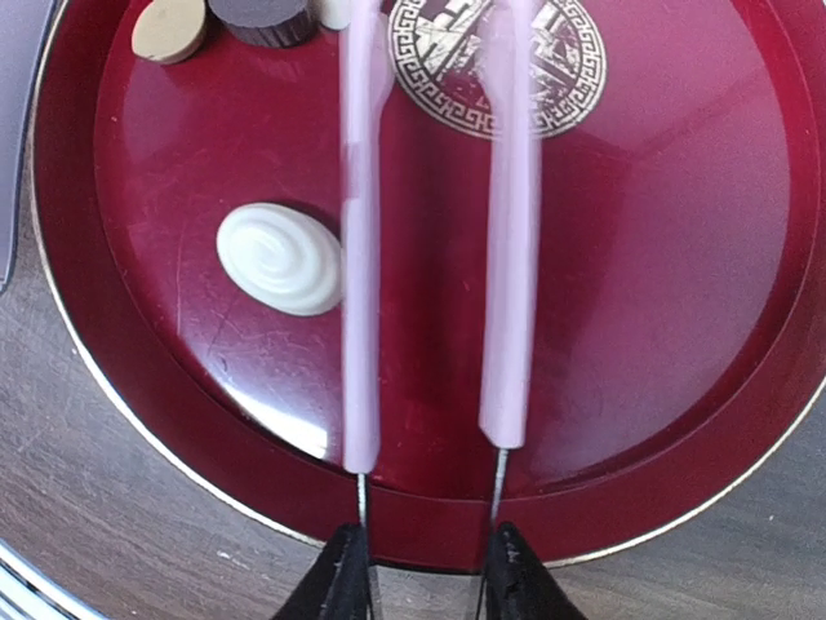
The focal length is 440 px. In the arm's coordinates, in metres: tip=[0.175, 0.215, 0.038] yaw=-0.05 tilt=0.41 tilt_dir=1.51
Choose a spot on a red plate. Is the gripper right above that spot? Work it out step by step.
Red plate: pixel (680, 362)
Spot straight below the gripper: (425, 500)
Error right in the picture ≈ 0.081 m
Error up in the picture ≈ 0.035 m
Picture right, in the arm's axes = (cos(yaw), sin(yaw)) = (cos(-0.05), sin(-0.05)) = (0.999, -0.050)
Picture up, in the arm's axes = (-sin(yaw), cos(yaw)) = (0.050, 0.999)
Move = error right × picture right + error up × picture up = 0.081 × (0.999, -0.050) + 0.035 × (0.050, 0.999) = (0.083, 0.031) m
Goal = tip + move = (0.175, 0.215) + (0.083, 0.031) = (0.258, 0.246) m
Distance to move = √(0.083² + 0.031²) = 0.089 m
Lined up (within 0.02 m)? 0.089 ≥ 0.02, so no
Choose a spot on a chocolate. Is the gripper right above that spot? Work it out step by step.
Chocolate: pixel (256, 22)
Spot straight below the gripper: (425, 500)
Error right in the picture ≈ -0.045 m
Error up in the picture ≈ 0.136 m
Picture right, in the arm's axes = (cos(yaw), sin(yaw)) = (cos(-0.05), sin(-0.05)) = (0.999, -0.050)
Picture up, in the arm's axes = (-sin(yaw), cos(yaw)) = (0.050, 0.999)
Move = error right × picture right + error up × picture up = -0.045 × (0.999, -0.050) + 0.136 × (0.050, 0.999) = (-0.038, 0.138) m
Goal = tip + move = (0.175, 0.215) + (-0.038, 0.138) = (0.137, 0.353) m
Distance to move = √((-0.038)² + 0.138²) = 0.143 m
Lined up (within 0.02 m)? 0.143 ≥ 0.02, so no
